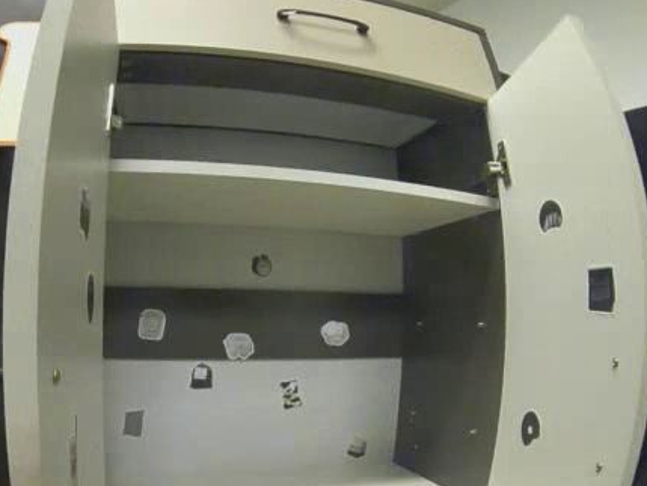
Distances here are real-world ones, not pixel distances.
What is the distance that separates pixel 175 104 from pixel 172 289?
0.305 metres

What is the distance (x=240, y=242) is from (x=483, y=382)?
1.367 feet

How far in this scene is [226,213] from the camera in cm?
65.0

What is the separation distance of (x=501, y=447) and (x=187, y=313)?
1.558 feet

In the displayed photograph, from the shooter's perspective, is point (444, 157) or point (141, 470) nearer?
point (141, 470)

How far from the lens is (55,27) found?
0.175 meters

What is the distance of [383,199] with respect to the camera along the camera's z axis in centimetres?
59.6

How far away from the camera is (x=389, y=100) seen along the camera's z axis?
63.3 cm

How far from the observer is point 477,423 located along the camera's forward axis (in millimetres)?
575

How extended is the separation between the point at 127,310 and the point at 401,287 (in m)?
0.454

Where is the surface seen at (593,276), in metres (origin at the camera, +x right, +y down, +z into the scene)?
(0.278, 0.023, 0.436)

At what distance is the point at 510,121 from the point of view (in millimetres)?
570

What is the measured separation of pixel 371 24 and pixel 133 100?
13.37 inches

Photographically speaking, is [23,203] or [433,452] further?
[433,452]

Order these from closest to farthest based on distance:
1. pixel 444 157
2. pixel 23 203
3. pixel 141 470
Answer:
pixel 23 203 → pixel 141 470 → pixel 444 157

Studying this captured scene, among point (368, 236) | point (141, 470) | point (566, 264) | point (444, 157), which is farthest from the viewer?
point (368, 236)

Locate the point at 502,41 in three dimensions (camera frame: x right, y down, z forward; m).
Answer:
(0.885, -1.073, 1.962)

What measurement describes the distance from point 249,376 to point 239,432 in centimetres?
9.8

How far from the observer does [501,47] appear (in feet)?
6.501

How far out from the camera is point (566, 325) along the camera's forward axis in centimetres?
46.0

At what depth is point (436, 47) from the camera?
1.971 ft

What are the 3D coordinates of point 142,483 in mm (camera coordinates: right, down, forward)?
(-244, 385, 565)
